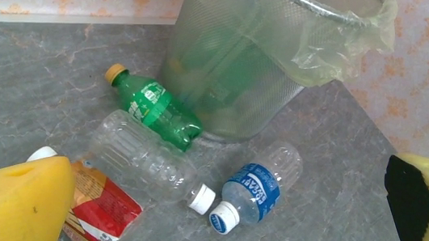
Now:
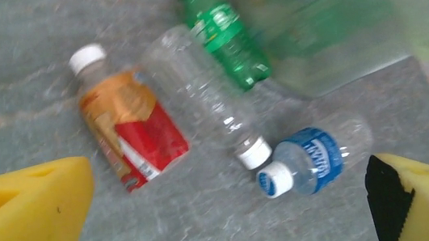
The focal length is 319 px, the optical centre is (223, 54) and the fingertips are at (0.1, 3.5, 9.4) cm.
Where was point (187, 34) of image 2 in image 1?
[123, 115]
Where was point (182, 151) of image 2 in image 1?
[136, 214]
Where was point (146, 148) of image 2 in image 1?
[103, 221]
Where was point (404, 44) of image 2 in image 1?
[289, 80]
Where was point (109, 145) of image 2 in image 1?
[71, 228]
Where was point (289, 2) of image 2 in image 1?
[200, 68]
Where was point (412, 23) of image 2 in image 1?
[284, 65]
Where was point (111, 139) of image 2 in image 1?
[72, 222]
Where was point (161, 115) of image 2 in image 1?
[113, 189]
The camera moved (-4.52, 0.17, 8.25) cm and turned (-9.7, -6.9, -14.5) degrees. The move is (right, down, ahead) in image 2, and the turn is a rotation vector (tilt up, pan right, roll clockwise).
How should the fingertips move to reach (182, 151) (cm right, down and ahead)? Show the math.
Match in image 1: (136, 214)
Lens distortion: small, but there's too little parallax to triangulate reliably
Estimated depth ~ 26.6 cm
Right of the camera = (x - centre x) * depth / focal length = (182 - 223) * 26.6 / 319 = -3.4 cm
Down from the camera = (y - centre y) * depth / focal length = (151 - 54) * 26.6 / 319 = 8.1 cm
Offset = (right, down, depth) - fingertips = (-3.4, 8.1, 26.6) - (0.1, 3.5, 9.4) = (-3.5, 4.6, 17.2) cm
Between the fingers? no
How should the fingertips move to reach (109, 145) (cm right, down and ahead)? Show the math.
Match in image 1: (71, 228)
Lens distortion: small, but there's too little parallax to triangulate reliably
Estimated depth ~ 25.7 cm
Right of the camera = (x - centre x) * depth / focal length = (109 - 223) * 25.7 / 319 = -9.2 cm
Down from the camera = (y - centre y) * depth / focal length = (145 - 54) * 25.7 / 319 = 7.3 cm
Offset = (right, down, depth) - fingertips = (-9.2, 7.3, 25.7) - (0.1, 3.5, 9.4) = (-9.3, 3.8, 16.3) cm
Between the fingers? no
